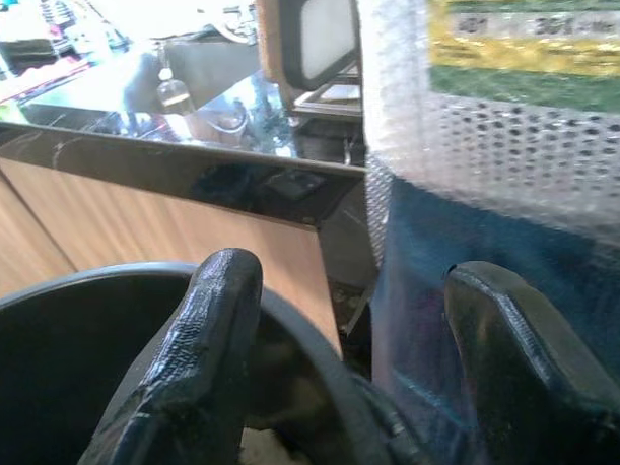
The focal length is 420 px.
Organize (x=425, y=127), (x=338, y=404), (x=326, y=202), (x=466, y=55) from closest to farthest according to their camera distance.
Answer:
1. (x=338, y=404)
2. (x=466, y=55)
3. (x=425, y=127)
4. (x=326, y=202)

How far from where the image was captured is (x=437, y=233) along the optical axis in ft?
0.887

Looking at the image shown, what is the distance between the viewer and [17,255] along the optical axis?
0.992 metres

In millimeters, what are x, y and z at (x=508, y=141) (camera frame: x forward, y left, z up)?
(190, -92, 42)

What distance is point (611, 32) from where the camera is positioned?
0.139 metres

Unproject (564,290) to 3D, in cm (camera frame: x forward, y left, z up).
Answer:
(23.1, -14.4, -3.3)

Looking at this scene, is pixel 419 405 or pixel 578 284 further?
pixel 419 405

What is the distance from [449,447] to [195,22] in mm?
1088

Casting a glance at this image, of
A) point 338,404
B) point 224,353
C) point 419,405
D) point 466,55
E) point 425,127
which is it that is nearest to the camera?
point 224,353

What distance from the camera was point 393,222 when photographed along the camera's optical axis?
0.320m

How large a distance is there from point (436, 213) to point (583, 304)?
0.314 feet

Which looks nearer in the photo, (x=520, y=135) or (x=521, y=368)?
(x=521, y=368)

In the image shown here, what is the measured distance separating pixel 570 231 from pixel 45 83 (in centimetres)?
118.2

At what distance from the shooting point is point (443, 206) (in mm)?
250

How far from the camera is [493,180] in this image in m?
0.209

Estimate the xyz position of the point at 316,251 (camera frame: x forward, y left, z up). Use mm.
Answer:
(528, -7, -24)

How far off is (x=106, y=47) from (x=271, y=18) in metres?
1.052

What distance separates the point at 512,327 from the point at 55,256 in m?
1.166

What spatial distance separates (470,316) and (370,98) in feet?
0.583

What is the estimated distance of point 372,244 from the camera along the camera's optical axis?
0.446 metres

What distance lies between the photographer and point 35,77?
1071 mm

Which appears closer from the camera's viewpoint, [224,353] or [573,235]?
[224,353]

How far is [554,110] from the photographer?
167 mm
